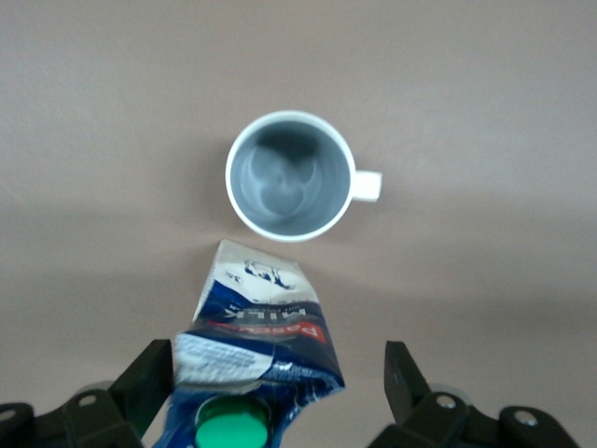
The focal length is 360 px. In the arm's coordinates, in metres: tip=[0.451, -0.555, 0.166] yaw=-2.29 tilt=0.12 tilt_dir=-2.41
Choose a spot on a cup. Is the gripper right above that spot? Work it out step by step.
Cup: at (293, 177)
Where the gripper would land: (278, 364)
Error right in the picture ≈ 0.024 m
Error up in the picture ≈ 0.090 m
Picture right, in the arm's axes = (cos(yaw), sin(yaw)) = (cos(-2.29), sin(-2.29)) = (-0.659, -0.752)
Picture up, in the arm's axes = (-sin(yaw), cos(yaw)) = (0.752, -0.659)
Move = error right × picture right + error up × picture up = 0.024 × (-0.659, -0.752) + 0.090 × (0.752, -0.659) = (0.052, -0.077) m
Goal = tip + move = (0.451, -0.555) + (0.052, -0.077) = (0.503, -0.632) m
Length of the move = √(0.052² + (-0.077)²) = 0.093 m
Lined up (within 0.02 m)? 0.093 ≥ 0.02, so no
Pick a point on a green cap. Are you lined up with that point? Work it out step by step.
Green cap: at (230, 422)
Where the gripper would land: (278, 364)
Error right in the picture ≈ -0.019 m
Error up in the picture ≈ -0.002 m
Picture right, in the arm's axes = (cos(yaw), sin(yaw)) = (cos(-2.29), sin(-2.29)) = (-0.659, -0.752)
Picture up, in the arm's axes = (-sin(yaw), cos(yaw)) = (0.752, -0.659)
Move = error right × picture right + error up × picture up = -0.019 × (-0.659, -0.752) + (-0.002) × (0.752, -0.659) = (0.011, 0.016) m
Goal = tip + move = (0.451, -0.555) + (0.011, 0.016) = (0.462, -0.539) m
Length of the move = √(0.011² + 0.016²) = 0.019 m
Lined up (within 0.02 m)? 0.019 < 0.02, so yes
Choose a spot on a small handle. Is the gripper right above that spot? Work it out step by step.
Small handle: at (367, 181)
Where the gripper would land: (278, 364)
Error right in the picture ≈ 0.067 m
Error up in the picture ≈ 0.084 m
Picture right, in the arm's axes = (cos(yaw), sin(yaw)) = (cos(-2.29), sin(-2.29)) = (-0.659, -0.752)
Picture up, in the arm's axes = (-sin(yaw), cos(yaw)) = (0.752, -0.659)
Move = error right × picture right + error up × picture up = 0.067 × (-0.659, -0.752) + 0.084 × (0.752, -0.659) = (0.019, -0.106) m
Goal = tip + move = (0.451, -0.555) + (0.019, -0.106) = (0.470, -0.661) m
Length of the move = √(0.019² + (-0.106)²) = 0.108 m
Lined up (within 0.02 m)? 0.108 ≥ 0.02, so no
